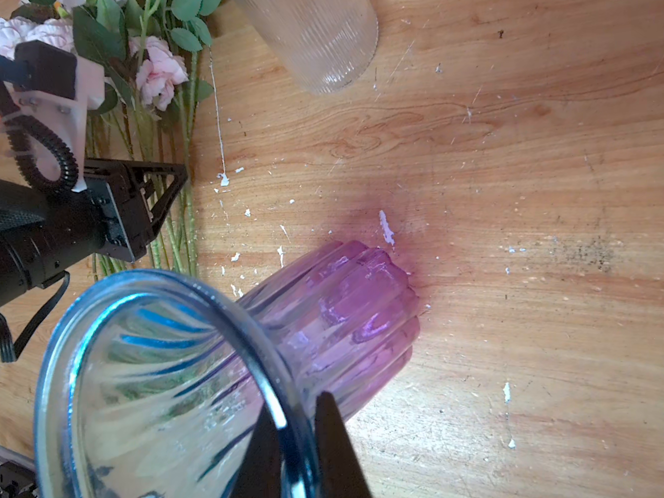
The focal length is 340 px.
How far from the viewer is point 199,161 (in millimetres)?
351

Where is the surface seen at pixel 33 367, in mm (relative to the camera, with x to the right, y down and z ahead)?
(-428, 159, 455)

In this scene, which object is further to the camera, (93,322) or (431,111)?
(431,111)

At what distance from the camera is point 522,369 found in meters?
0.262

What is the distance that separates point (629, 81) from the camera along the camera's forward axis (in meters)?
0.234

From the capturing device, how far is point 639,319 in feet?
0.786

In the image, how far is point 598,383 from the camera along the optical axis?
0.248 m

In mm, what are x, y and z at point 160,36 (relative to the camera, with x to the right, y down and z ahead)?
(-176, -203, 311)

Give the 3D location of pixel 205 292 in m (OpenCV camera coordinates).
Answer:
(-0.035, 0.011, 0.090)

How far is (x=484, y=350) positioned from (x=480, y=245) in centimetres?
7.2

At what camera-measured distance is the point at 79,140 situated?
0.216 metres

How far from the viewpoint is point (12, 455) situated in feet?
1.551

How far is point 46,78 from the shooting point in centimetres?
19.6

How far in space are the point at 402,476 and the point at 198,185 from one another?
0.315 m

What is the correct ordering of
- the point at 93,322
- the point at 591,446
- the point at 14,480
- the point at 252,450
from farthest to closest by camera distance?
1. the point at 14,480
2. the point at 591,446
3. the point at 93,322
4. the point at 252,450

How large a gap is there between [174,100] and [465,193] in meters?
0.317

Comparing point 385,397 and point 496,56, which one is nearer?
point 496,56

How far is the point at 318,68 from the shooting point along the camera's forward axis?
0.854 ft

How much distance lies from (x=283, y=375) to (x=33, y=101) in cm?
24.4

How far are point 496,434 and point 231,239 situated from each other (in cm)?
26.9

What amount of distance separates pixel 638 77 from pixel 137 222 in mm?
363

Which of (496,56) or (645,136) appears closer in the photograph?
(645,136)

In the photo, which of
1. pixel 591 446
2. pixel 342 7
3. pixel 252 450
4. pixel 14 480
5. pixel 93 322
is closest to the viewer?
pixel 252 450
